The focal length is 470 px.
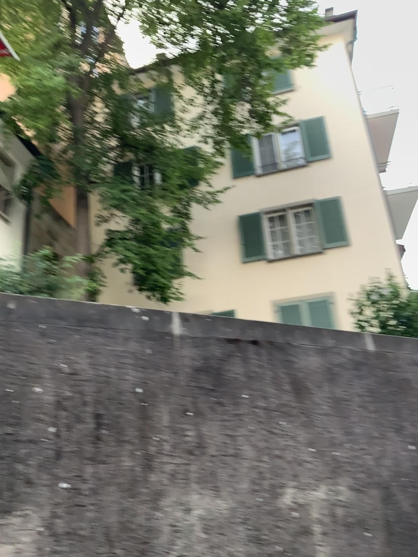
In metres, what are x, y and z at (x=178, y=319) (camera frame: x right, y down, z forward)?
(-0.19, 0.26, 2.81)

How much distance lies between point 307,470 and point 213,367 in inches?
33.2

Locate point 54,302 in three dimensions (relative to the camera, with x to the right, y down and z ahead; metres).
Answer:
(-0.81, 0.13, 2.43)

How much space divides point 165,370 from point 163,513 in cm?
72

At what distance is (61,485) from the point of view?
2080 millimetres

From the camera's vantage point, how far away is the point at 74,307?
8.14ft

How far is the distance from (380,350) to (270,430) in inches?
55.9

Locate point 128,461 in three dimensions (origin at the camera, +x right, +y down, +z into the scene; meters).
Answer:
(-0.40, 0.90, 2.28)

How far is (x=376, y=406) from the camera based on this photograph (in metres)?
3.41

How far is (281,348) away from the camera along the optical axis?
3.17 meters

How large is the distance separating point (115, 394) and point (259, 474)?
3.12 feet

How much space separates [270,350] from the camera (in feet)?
10.2

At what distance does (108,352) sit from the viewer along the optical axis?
2.48 m

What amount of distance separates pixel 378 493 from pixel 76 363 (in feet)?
7.03

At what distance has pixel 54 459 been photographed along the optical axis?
212 centimetres

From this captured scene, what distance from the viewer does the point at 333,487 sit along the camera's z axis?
2877 millimetres

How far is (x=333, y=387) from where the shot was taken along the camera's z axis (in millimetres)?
3270

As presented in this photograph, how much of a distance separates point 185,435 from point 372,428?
1516 mm
